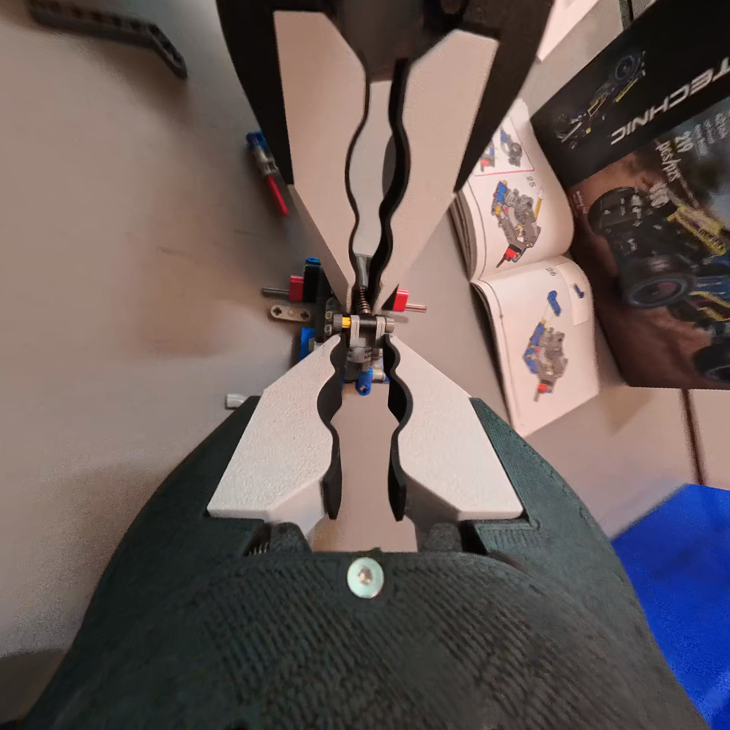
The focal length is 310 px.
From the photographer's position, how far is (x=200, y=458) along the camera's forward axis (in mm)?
74

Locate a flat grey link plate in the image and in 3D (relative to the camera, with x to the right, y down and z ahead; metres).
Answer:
[291, 314], at (-0.045, -0.031, 0.186)

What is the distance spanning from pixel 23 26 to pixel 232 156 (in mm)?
101

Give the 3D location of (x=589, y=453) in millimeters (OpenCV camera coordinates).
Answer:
(204, 80, 277)

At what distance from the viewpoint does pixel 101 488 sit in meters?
0.155

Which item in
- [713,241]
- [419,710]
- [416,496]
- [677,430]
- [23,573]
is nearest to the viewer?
[419,710]

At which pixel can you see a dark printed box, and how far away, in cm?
(651, 197), 21.1 cm

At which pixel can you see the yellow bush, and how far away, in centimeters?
(346, 321), 14.0 centimeters

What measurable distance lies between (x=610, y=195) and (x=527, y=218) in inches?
2.43

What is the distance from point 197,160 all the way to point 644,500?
463mm

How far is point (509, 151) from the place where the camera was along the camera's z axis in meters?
0.240

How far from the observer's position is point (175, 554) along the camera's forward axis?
0.056 meters

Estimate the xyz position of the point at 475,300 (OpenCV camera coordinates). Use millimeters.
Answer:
(86, -50, 238)

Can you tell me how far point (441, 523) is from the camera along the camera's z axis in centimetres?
6.0

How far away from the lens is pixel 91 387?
15.5 cm

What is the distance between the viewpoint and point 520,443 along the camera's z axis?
0.079 meters

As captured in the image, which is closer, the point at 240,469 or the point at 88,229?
the point at 240,469

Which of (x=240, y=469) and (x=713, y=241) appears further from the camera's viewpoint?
(x=713, y=241)

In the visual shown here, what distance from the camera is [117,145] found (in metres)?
0.160

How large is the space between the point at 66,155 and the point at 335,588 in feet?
0.743
